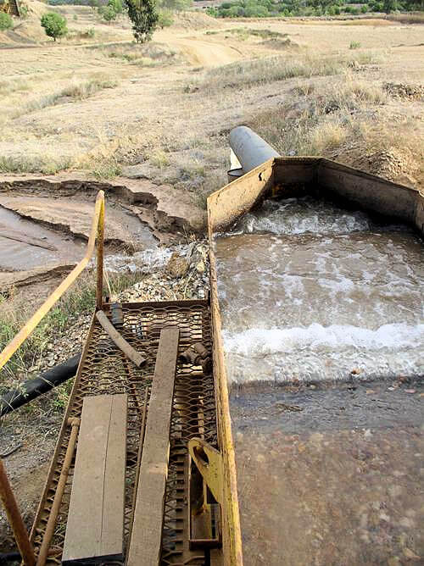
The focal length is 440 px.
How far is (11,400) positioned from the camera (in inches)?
142

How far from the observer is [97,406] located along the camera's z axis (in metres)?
2.62

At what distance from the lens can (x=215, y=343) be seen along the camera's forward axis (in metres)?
2.42

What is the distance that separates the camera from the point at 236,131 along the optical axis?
22.3 feet

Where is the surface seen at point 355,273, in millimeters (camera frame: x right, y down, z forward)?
(1460, -99, 4484)

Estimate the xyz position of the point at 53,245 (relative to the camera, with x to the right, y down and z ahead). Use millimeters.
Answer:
(-2604, -618, 7230)

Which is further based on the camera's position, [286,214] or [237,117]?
[237,117]

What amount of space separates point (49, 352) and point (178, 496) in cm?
264

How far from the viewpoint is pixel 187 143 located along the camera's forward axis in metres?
10.0

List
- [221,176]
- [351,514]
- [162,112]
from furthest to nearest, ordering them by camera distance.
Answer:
[162,112]
[221,176]
[351,514]

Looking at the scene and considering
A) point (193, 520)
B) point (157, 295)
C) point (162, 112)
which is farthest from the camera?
point (162, 112)

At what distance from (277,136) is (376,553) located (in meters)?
7.84

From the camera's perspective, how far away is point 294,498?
2.49m

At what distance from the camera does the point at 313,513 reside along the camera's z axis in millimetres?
2424

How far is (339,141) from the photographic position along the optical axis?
7.45 metres

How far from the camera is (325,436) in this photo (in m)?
2.85

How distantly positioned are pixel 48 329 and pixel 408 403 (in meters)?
3.58

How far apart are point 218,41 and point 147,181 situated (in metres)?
28.4

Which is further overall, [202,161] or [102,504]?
[202,161]

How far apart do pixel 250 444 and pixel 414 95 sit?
9431 millimetres

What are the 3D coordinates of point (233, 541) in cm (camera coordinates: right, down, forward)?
(6, 77, 131)

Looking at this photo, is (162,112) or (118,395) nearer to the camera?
(118,395)

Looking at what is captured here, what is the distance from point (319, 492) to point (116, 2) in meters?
51.2
